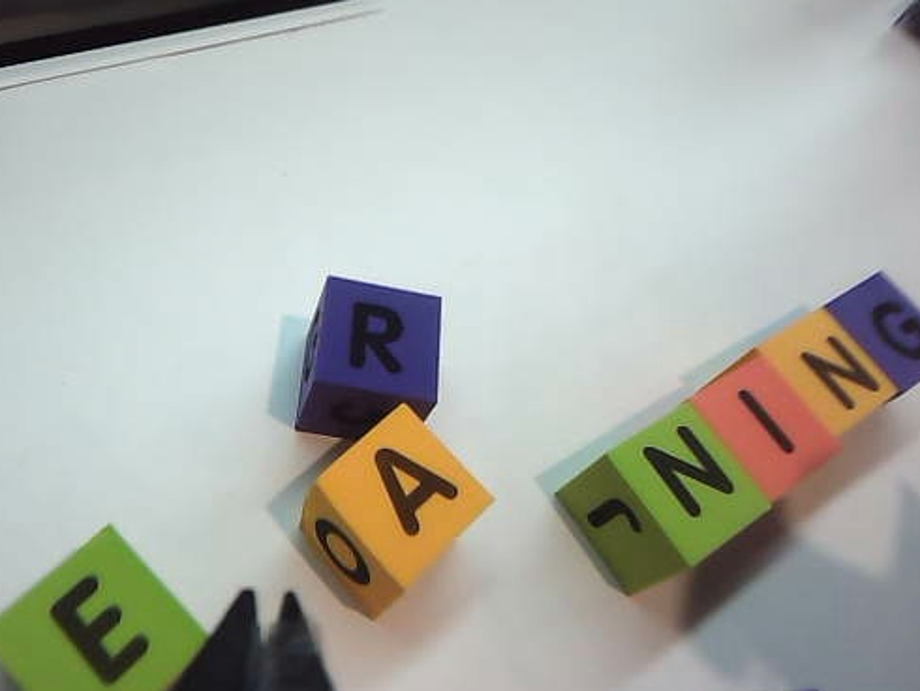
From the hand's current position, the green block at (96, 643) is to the left.
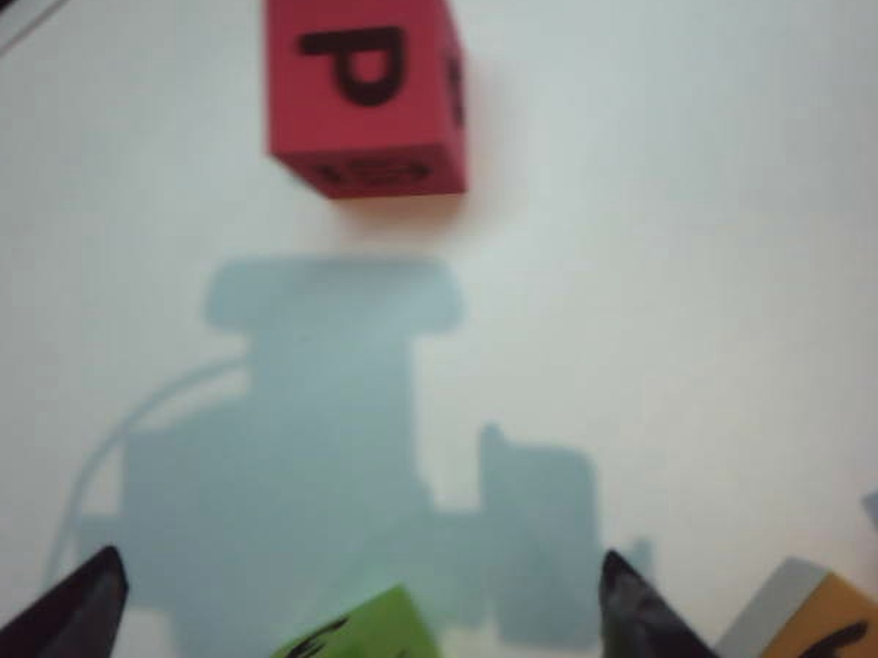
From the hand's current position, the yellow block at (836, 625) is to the right.
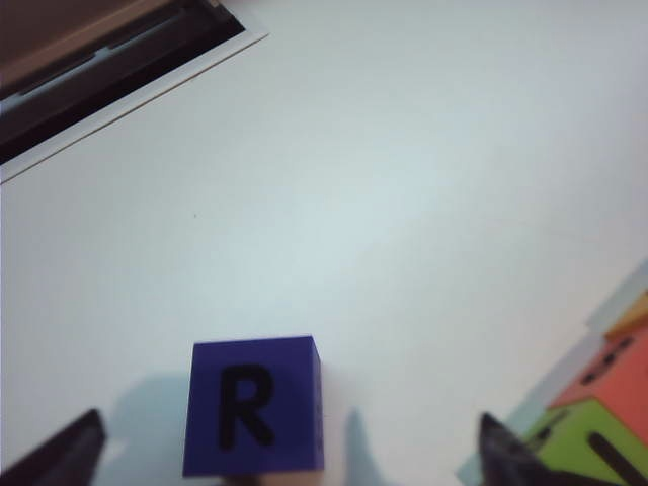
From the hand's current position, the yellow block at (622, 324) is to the right.
